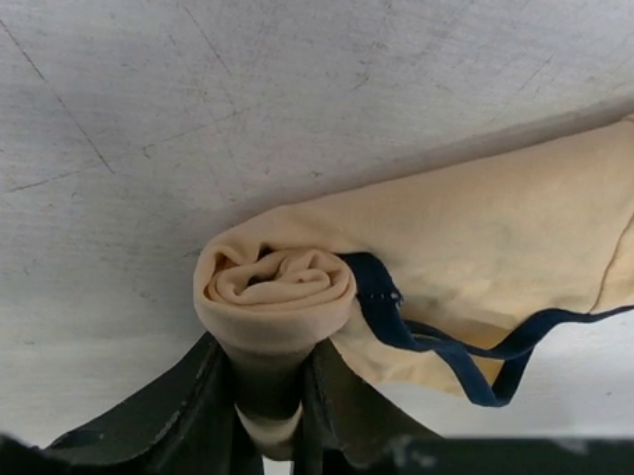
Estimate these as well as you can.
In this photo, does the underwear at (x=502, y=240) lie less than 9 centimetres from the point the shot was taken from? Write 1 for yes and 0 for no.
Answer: 0
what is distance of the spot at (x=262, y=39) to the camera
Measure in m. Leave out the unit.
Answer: 0.089
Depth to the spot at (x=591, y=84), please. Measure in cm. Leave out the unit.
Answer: 11.2
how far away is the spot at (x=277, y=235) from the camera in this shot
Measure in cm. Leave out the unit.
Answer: 12.0
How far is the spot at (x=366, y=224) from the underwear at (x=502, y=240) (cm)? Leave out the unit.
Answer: 3.6
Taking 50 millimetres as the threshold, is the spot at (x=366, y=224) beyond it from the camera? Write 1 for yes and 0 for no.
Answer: 1
